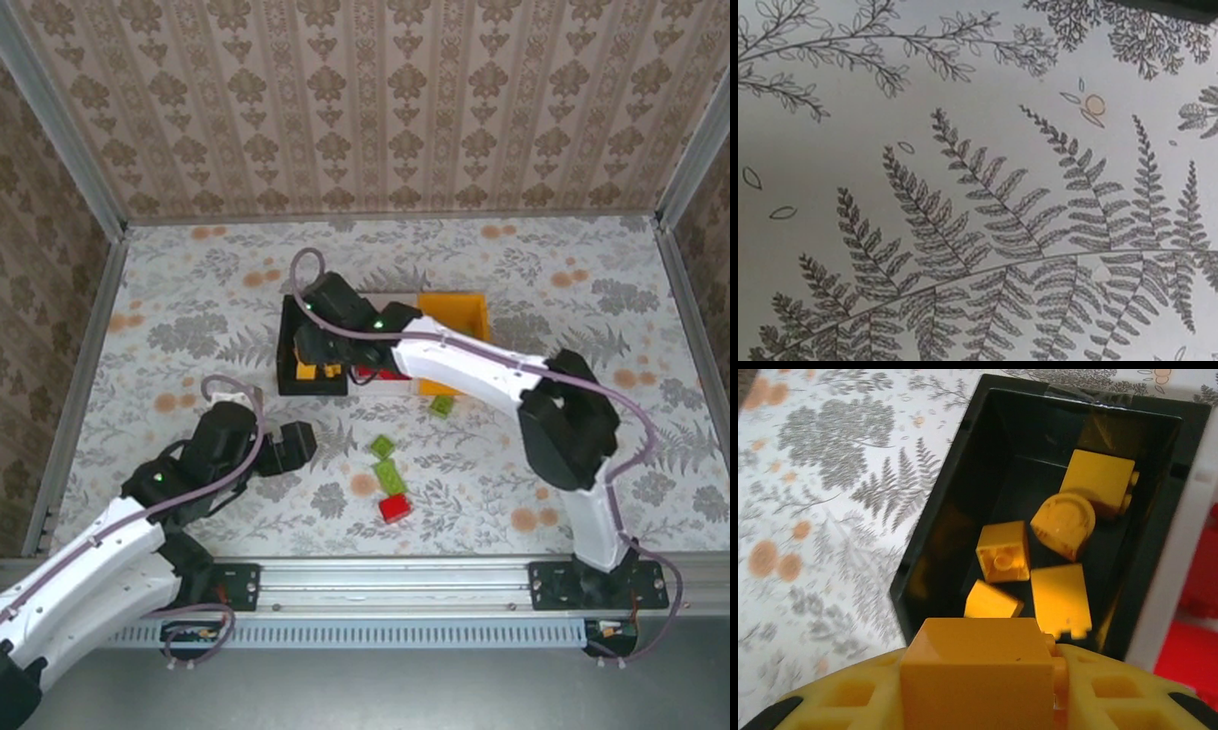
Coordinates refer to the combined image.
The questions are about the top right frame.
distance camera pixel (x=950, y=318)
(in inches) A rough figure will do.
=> 7 inches
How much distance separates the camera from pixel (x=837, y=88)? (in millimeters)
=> 187 millimeters
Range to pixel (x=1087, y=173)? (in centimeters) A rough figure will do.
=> 21 centimeters
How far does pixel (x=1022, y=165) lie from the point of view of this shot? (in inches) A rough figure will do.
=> 8 inches
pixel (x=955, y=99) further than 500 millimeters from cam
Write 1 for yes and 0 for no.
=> 0
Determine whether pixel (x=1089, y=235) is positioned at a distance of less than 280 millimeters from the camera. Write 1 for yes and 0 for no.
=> 1
